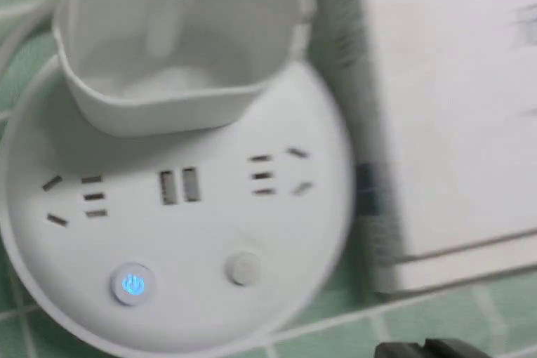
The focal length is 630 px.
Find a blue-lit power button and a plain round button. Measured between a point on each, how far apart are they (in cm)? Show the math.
Blue-lit power button: at (132, 276), depth ≈ 24.1 cm
Plain round button: at (244, 268), depth ≈ 24.6 cm
Difference across the image ≈ 4.3 cm
Depth difference = 24.6 − 24.1 = 0.5 cm
Total distance = √(difference across the image² + depth difference²) = √(4.3² + 0.5²) = 4.3 cm
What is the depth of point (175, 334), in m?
0.245
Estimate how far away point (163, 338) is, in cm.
24.5
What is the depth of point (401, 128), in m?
0.251
